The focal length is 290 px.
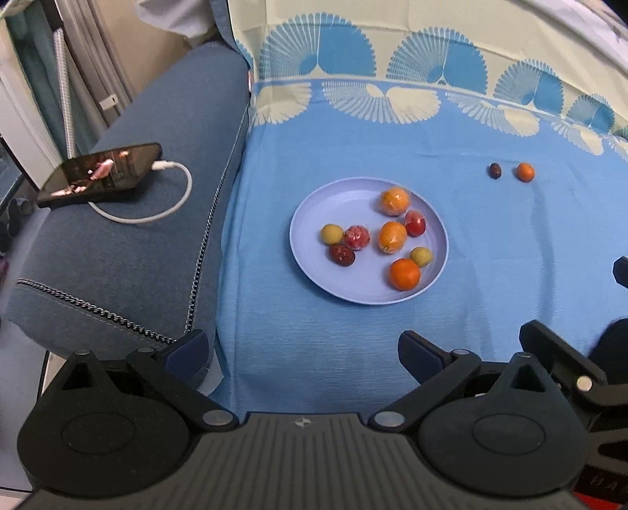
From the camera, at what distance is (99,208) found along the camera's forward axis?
0.748 ft

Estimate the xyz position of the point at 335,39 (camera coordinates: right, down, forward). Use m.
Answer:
(0.065, -0.493, 0.506)

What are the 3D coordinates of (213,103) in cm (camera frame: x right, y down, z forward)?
(-14.7, -25.2, 39.9)

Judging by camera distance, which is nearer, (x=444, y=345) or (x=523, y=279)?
(x=444, y=345)

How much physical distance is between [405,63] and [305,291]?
1.922ft

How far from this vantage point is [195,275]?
11.92 inches

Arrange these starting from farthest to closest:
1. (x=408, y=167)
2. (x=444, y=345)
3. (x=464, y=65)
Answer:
(x=464, y=65) > (x=408, y=167) > (x=444, y=345)

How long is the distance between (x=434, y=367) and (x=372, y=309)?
0.732 feet

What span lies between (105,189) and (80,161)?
9.7 cm

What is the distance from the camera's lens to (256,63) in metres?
0.542

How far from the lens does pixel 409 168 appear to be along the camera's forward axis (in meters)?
0.451

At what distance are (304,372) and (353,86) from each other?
0.610 m

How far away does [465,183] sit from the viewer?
1.390ft

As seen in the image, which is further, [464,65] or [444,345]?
[464,65]

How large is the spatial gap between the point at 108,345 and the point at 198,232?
17.6 cm

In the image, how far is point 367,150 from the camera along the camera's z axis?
48.3cm

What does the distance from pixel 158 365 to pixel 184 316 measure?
0.198 metres

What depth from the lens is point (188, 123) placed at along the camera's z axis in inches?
13.45

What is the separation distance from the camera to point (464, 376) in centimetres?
7.5

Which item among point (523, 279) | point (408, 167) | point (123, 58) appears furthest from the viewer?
point (123, 58)

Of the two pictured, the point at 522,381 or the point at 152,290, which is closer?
the point at 522,381

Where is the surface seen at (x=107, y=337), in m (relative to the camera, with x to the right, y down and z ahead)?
(-0.158, 0.061, 0.187)

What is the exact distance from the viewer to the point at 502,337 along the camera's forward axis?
0.921 ft
